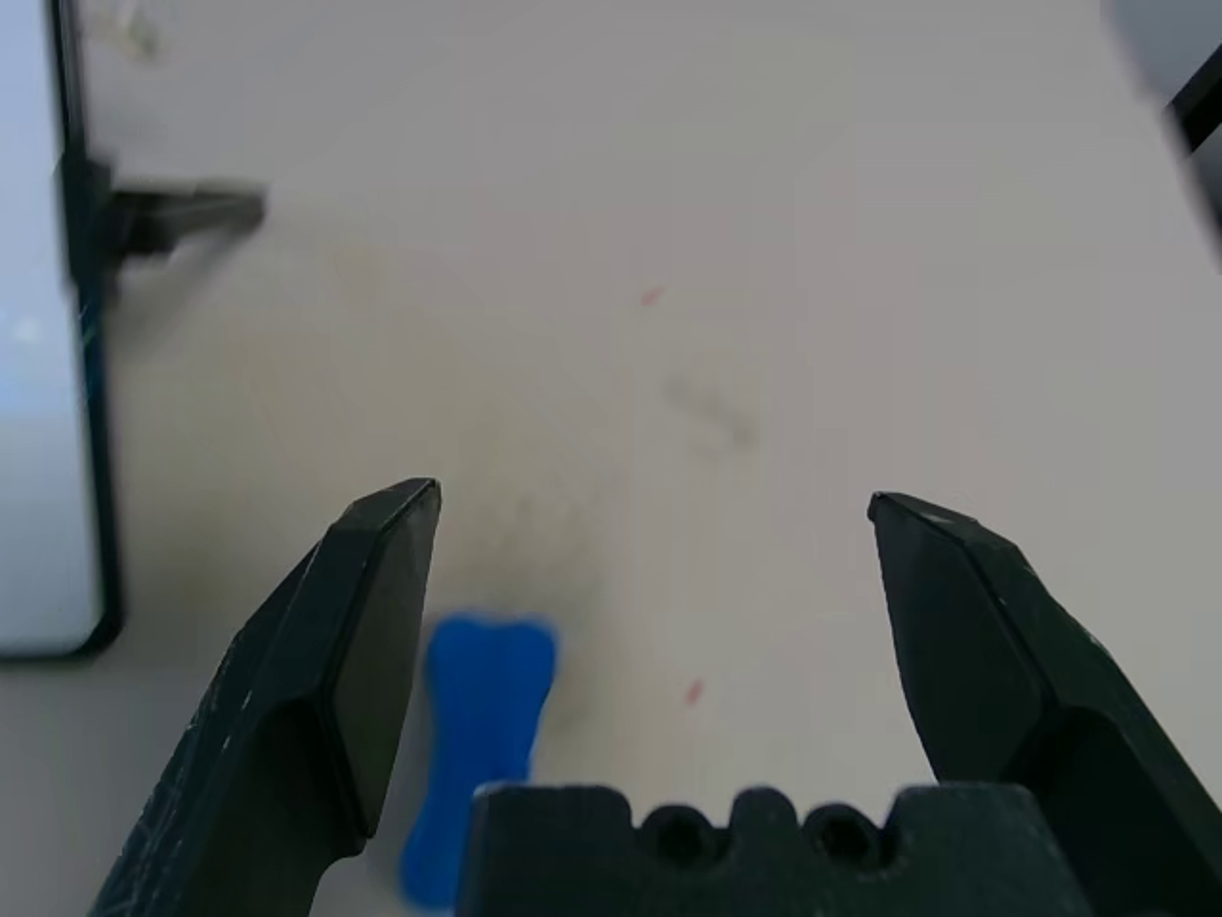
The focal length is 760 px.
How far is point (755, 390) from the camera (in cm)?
23.2
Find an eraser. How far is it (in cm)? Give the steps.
Pixel: (478, 736)
Endpoints: (428, 760), (530, 773)
Size in pixels = sqrt((530 - 428)**2 + (773 - 760)**2) = 103 px
Physical size ~ 2.2 cm
Depth = focal length * physical size / size in pixels = 760 * 2.2 / 103 = 16.2 cm
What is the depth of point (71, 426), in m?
0.177
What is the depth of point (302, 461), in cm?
20.7
